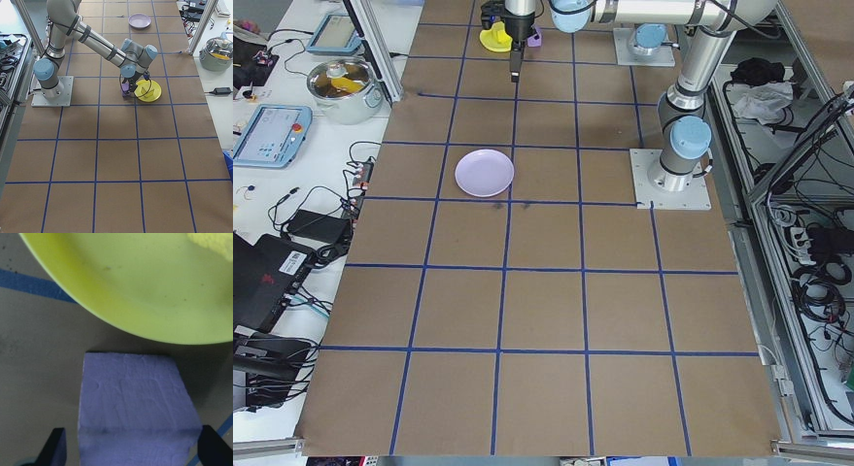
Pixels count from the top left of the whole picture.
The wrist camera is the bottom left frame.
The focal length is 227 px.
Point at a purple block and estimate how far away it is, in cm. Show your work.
Pixel: (134, 412)
Endpoints: (79, 409), (195, 409)
Apparent span = 195 - 79 = 116 px
Physical span: about 6.1 cm
Distance from the camera = focal length * physical span / apparent span = 227 * 6.1 / 116 = 11.9 cm
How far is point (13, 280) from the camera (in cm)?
12.5
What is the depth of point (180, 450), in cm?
11.9
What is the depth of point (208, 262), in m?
0.120
